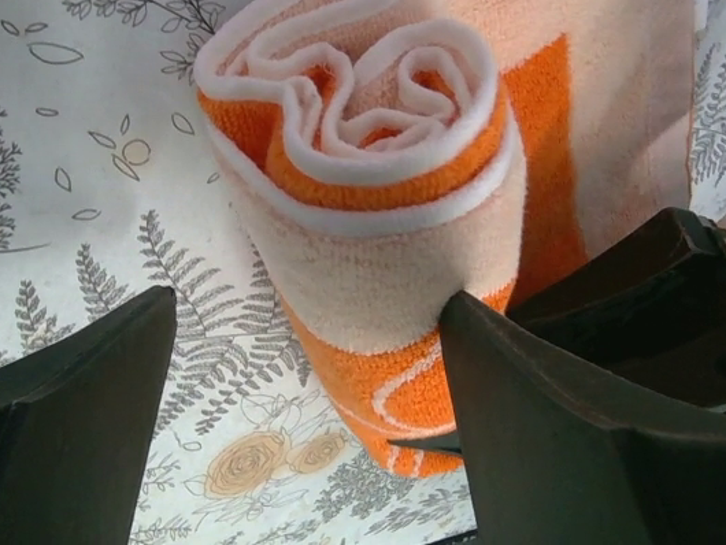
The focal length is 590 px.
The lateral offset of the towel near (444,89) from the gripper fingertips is 3.0 centimeters right.
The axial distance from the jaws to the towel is 2.1 centimeters.
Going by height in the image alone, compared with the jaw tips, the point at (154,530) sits lower.
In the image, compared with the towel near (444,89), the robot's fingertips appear lower.
